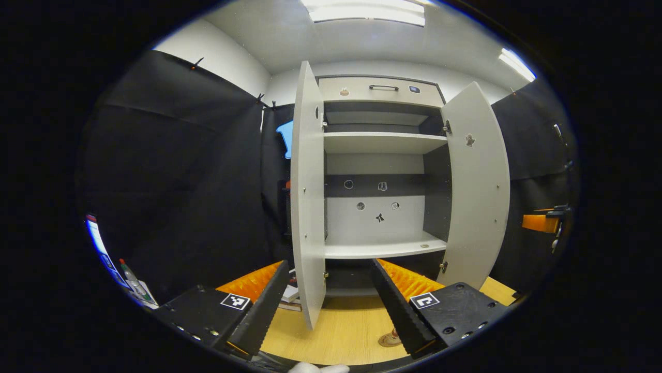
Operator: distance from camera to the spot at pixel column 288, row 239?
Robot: Approximately 1.099 m.
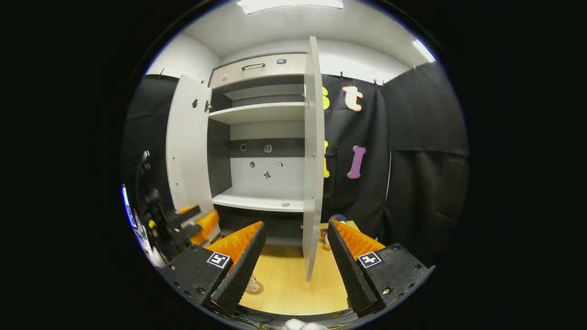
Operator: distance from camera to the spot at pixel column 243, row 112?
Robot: Approximately 0.491 m.
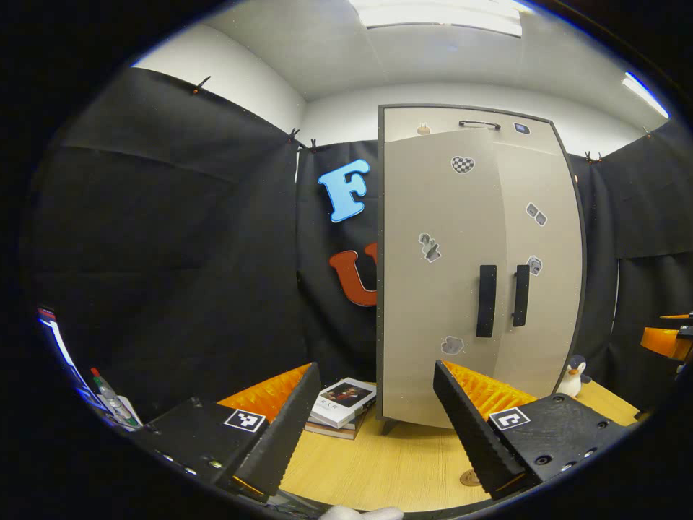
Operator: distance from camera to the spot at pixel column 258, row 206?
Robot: Approximately 0.889 m.
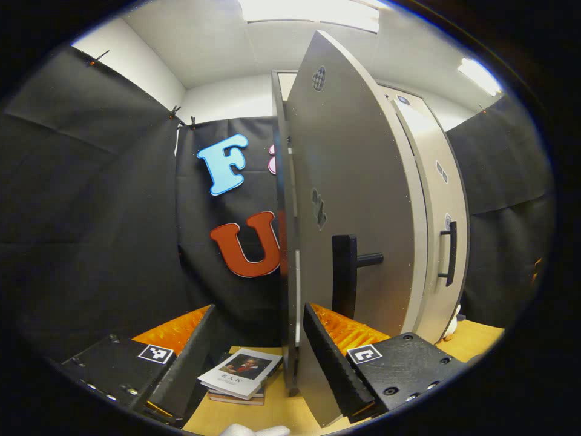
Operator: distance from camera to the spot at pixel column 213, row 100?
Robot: Approximately 1.304 m.
